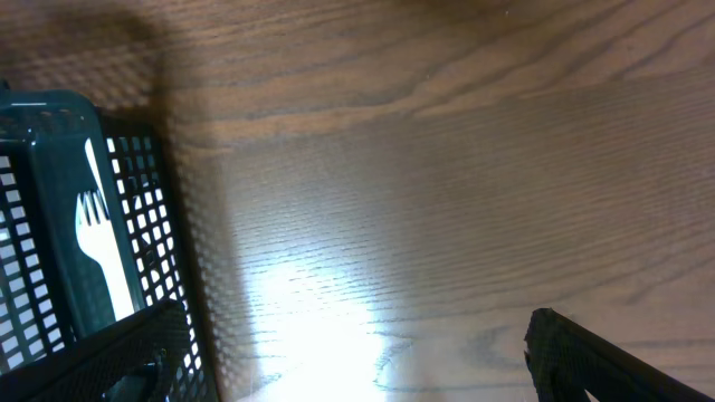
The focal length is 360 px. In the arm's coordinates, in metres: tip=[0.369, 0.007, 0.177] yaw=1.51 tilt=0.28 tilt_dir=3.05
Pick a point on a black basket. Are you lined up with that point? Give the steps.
Black basket: at (56, 302)
Spot straight below the gripper: (353, 209)
Offset right in the image ≈ -0.229 m
Offset up in the image ≈ -0.073 m
Image right, in the arm's axes = (cos(yaw), sin(yaw)) = (cos(1.51), sin(1.51)) = (0.061, 0.998)
Image up, in the arm's axes = (-sin(yaw), cos(yaw)) = (-0.998, 0.061)
Move = offset right × image right + offset up × image up = -0.229 × (0.061, 0.998) + (-0.073) × (-0.998, 0.061) = (0.059, -0.233) m
Target = tip + move = (0.369, 0.007) + (0.059, -0.233) = (0.428, -0.226) m
Length of the move = √(0.059² + (-0.233)²) = 0.240 m
Lined up (within 0.02 m)? 0.240 ≥ 0.02, so no
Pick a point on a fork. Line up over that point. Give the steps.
Fork: at (93, 223)
Spot straight below the gripper: (353, 209)
Offset right in the image ≈ -0.197 m
Offset up in the image ≈ -0.011 m
Image right, in the arm's axes = (cos(yaw), sin(yaw)) = (cos(1.51), sin(1.51)) = (0.061, 0.998)
Image up, in the arm's axes = (-sin(yaw), cos(yaw)) = (-0.998, 0.061)
Move = offset right × image right + offset up × image up = -0.197 × (0.061, 0.998) + (-0.011) × (-0.998, 0.061) = (-0.001, -0.197) m
Target = tip + move = (0.369, 0.007) + (-0.001, -0.197) = (0.368, -0.190) m
Length of the move = √((-0.001)² + (-0.197)²) = 0.197 m
Lined up before moving (within 0.02 m)? 0.197 ≥ 0.02, so no
